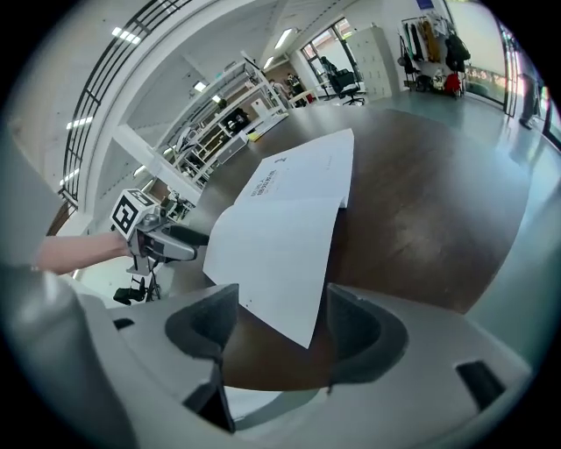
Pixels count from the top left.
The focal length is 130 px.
**Question:** What's the spatial distance between the spot at column 354, row 216 and the spot at column 238, row 127, in centimeters?
**Answer:** 347.7

**Question:** Compared to the spot at column 275, row 326, how much farther from the lens is the spot at column 215, row 121, in centimeters?
**Answer:** 139.8

**Question:** Guess how far the spot at column 181, row 113 is from the lens. [centimeters]
**Answer:** 132.5

**Question:** From this vantage point, how far off is the spot at column 238, row 127, in centimeters?
**Answer:** 263.4

**Question:** Which of these is closer to the viewer: the spot at column 305, row 327 or the spot at column 354, row 216?
**Answer:** spot at column 305, row 327

**Question:** How much distance separates the camera from the spot at column 326, row 209, in centimeters?
**Answer:** 16.0

**Question:** How far apart, point to point, are the spot at column 215, row 121 and the spot at column 326, row 209, in centimeters?
**Answer:** 220.5

